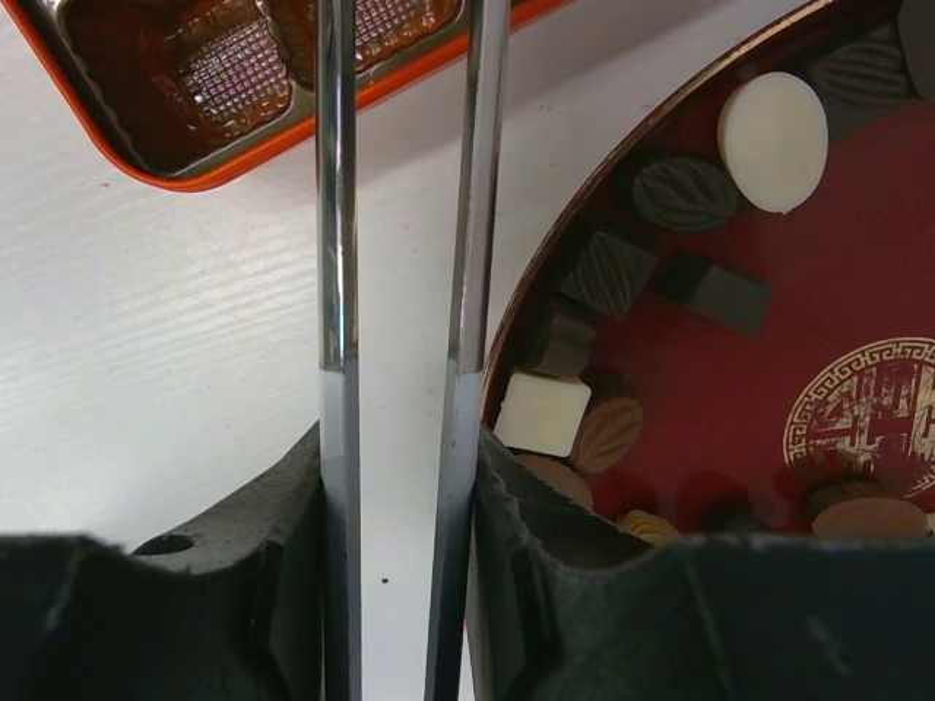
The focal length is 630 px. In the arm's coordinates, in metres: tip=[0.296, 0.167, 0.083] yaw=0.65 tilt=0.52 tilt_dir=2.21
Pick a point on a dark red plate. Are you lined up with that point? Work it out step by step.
Dark red plate: pixel (886, 278)
Going straight down, the gripper lands at: (400, 322)
Gap right in the picture: about 0.160 m
Gap up in the picture: about 0.018 m
Picture right, in the arm's axes = (cos(yaw), sin(yaw)) = (cos(0.65), sin(0.65)) = (0.796, 0.605)
Picture up, in the arm's axes = (-sin(yaw), cos(yaw)) = (-0.605, 0.796)
Move = gap right * picture right + gap up * picture up = 0.160 * (0.796, 0.605) + 0.018 * (-0.605, 0.796) = (0.116, 0.111) m
New position = tip + move = (0.296, 0.167) + (0.116, 0.111) = (0.412, 0.278) m
Distance to move = sqrt(0.116^2 + 0.111^2) = 0.161 m
Lined up (within 0.02 m)? 0.161 >= 0.02, so no
